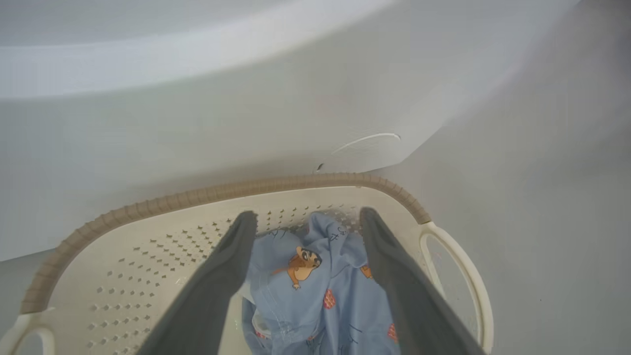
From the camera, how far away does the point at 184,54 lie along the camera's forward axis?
0.118m

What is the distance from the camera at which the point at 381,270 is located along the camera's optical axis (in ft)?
0.264

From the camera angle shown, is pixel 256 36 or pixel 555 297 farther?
pixel 555 297

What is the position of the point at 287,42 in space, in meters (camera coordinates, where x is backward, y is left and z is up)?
(-0.126, 0.015, 0.079)

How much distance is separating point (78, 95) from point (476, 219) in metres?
0.530

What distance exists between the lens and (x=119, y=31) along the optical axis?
0.101 meters

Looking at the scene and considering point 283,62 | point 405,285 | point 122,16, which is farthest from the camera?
point 283,62

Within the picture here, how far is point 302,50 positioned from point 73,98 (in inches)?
4.44

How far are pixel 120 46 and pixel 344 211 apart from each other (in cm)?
20.5

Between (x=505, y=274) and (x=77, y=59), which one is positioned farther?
(x=505, y=274)

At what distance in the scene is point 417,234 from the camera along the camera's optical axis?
0.212 m

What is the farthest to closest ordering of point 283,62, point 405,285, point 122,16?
point 283,62 > point 122,16 > point 405,285

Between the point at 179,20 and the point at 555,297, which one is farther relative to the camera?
the point at 555,297

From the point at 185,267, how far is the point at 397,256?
0.915 ft

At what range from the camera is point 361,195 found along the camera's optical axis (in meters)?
0.225

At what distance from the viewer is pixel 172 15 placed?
10.5 cm

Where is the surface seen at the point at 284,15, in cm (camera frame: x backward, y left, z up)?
(-12.0, 1.5, 8.9)

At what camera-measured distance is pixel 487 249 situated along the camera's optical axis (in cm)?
41.5

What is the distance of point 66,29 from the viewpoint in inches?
3.64

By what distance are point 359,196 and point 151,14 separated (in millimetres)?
190

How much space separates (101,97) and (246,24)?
3.10 inches

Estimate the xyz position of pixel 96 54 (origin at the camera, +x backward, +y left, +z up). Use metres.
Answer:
(-0.104, 0.099, 0.062)

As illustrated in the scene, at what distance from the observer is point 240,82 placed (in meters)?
0.131
